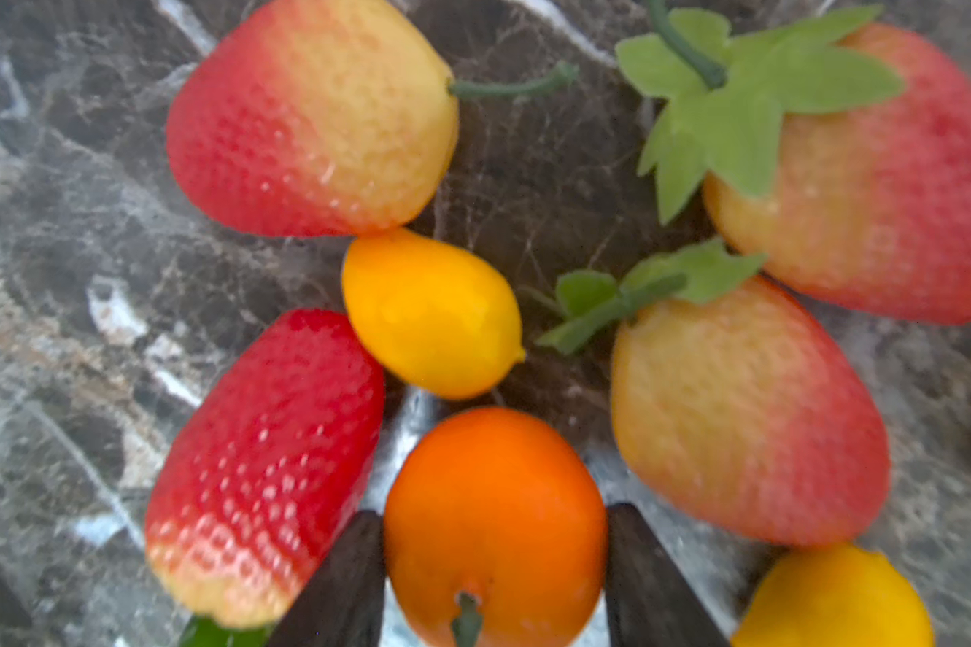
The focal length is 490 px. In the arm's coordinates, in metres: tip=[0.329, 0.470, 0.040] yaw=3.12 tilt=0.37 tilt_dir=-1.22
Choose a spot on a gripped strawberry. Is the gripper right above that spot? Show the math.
Gripped strawberry: pixel (893, 219)
Where the gripper would land: (491, 533)
Gap right in the picture ≈ 0.059 m
Gap up in the picture ≈ 0.057 m
Picture right, in the arm's axes = (cos(yaw), sin(yaw)) = (cos(3.12), sin(3.12)) = (-1.000, 0.022)
Picture up, in the arm's axes = (-sin(yaw), cos(yaw)) = (-0.022, -1.000)
Move = gap right × picture right + gap up × picture up = 0.059 × (-1.000, 0.022) + 0.057 × (-0.022, -1.000) = (-0.060, -0.056) m
New position = tip + move = (0.329, 0.470) + (-0.060, -0.056) = (0.269, 0.414) m
Length of the move = √((-0.060)² + (-0.056)²) = 0.082 m
Lined up (within 0.02 m)? 0.082 ≥ 0.02, so no
